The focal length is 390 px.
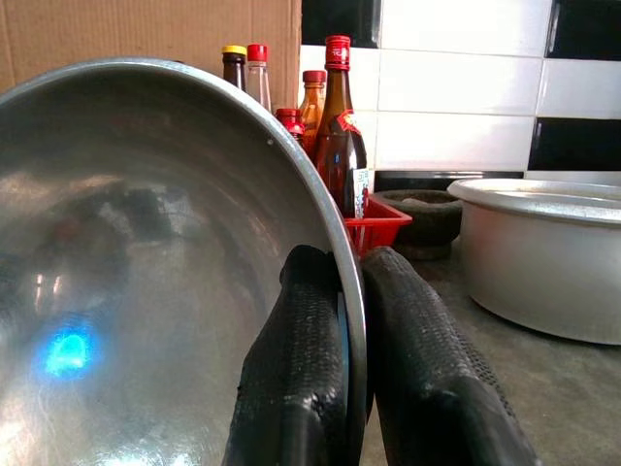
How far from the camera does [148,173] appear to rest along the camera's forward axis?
129 millimetres

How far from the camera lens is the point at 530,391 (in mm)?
282

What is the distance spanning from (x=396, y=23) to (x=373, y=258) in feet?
2.183

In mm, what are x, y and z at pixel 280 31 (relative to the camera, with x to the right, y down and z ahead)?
(-47, -299, 594)

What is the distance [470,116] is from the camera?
707 millimetres

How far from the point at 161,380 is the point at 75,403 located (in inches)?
1.15

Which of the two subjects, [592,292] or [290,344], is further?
[592,292]

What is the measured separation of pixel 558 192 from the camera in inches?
19.65

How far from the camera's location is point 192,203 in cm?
12.9

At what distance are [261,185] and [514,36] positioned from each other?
29.37 inches

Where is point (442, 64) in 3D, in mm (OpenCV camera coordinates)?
(224, -283, 675)

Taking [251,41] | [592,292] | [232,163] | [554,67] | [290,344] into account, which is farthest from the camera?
[554,67]

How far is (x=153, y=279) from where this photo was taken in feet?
0.433

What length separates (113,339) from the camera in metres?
0.130

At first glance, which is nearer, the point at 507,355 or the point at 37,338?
the point at 37,338

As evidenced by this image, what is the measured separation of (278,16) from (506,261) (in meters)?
0.472

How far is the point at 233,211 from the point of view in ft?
0.406

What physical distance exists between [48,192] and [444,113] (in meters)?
0.680

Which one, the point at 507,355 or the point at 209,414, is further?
the point at 507,355

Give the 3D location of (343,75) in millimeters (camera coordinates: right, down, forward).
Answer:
(36, -180, 459)

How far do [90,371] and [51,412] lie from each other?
16mm

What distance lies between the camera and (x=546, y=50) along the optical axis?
0.696 m

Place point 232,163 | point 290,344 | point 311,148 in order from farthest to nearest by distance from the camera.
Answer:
point 311,148 > point 232,163 > point 290,344
